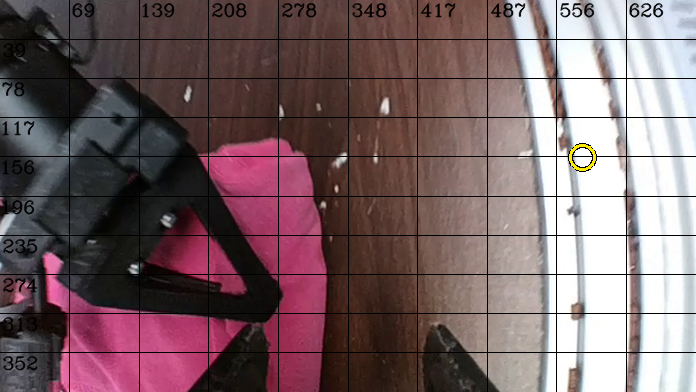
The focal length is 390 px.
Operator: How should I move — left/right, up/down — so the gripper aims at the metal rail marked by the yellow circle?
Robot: 10.8 centimetres right, 2.0 centimetres up
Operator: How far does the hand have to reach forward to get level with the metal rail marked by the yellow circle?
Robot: Roughly 7.3 centimetres
